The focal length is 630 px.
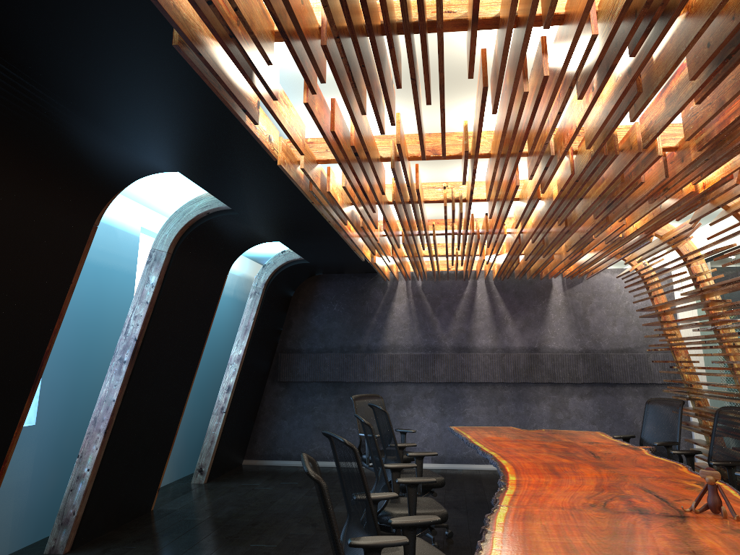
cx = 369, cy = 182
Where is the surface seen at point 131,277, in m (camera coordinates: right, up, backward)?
(-2.95, -1.18, -7.83)

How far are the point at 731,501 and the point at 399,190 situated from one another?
2.93 meters

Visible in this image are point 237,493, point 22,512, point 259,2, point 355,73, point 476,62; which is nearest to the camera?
point 259,2

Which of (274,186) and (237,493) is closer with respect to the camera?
(274,186)

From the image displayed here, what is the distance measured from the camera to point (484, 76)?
3.07 meters

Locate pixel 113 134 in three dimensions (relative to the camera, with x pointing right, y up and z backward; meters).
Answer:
(-1.65, 0.31, -4.08)

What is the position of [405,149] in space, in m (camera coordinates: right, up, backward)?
(0.24, 0.22, -4.33)

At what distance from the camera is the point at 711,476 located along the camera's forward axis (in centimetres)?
356

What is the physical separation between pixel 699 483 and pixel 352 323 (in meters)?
6.76

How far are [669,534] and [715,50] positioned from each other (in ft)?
7.65

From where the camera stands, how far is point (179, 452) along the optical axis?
29.7 feet

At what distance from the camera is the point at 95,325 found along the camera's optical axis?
22.9 ft

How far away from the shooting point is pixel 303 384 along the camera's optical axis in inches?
413

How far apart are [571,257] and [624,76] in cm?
545

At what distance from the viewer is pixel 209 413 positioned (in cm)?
1021

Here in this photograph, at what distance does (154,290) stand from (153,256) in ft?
1.10

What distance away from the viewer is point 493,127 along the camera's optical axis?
17.8 feet

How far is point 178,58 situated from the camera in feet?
10.1

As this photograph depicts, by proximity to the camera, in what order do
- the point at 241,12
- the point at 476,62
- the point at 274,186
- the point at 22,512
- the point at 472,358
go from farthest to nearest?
the point at 472,358, the point at 22,512, the point at 274,186, the point at 476,62, the point at 241,12

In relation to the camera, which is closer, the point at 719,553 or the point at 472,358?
the point at 719,553

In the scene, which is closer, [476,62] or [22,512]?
[476,62]

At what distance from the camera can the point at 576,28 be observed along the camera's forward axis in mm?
2535

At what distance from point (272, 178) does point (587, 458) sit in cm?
364
